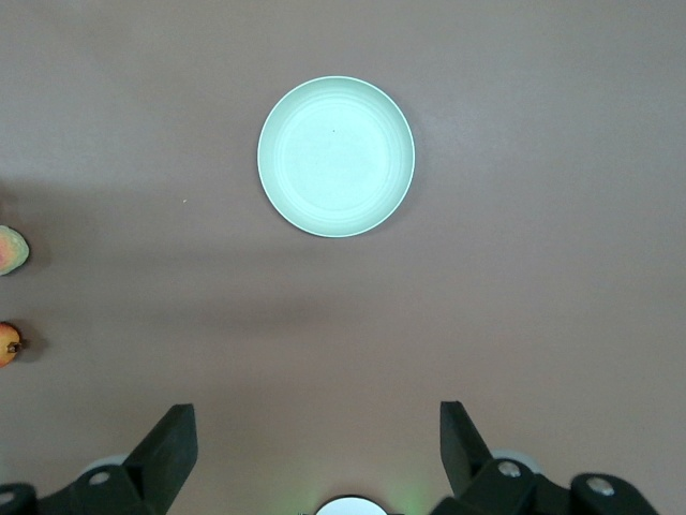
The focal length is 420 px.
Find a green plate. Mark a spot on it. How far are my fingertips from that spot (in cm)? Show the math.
Where the fingertips would meet: pixel (318, 410), depth ≈ 16.4 cm
Green plate: pixel (336, 158), depth ≈ 61.0 cm
Ahead = object depth - fingertip depth = 61.0 - 16.4 = 44.6 cm
Right of the fingertips ≈ -0.3 cm
Down from the fingertips ≈ -20.8 cm
Distance = √(ahead² + right² + down²) = √(44.6² + (-0.3)² + (-20.8)²) = 49.2 cm
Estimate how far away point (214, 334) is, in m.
0.669
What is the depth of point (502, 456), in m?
0.690
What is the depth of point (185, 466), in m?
0.140
